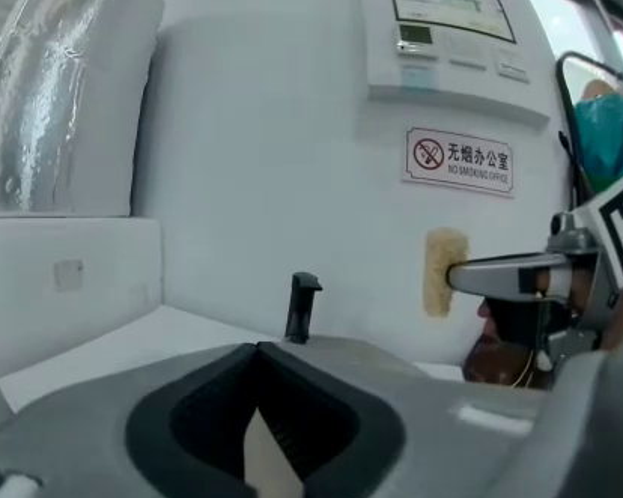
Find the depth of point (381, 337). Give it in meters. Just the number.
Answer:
0.484
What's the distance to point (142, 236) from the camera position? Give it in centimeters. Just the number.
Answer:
43.8
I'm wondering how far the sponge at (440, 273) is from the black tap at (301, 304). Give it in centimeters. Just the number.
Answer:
22.3
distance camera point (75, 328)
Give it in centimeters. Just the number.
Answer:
27.1
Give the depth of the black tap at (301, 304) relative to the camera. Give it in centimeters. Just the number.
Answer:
37.4
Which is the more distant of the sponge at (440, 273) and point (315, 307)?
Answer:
point (315, 307)
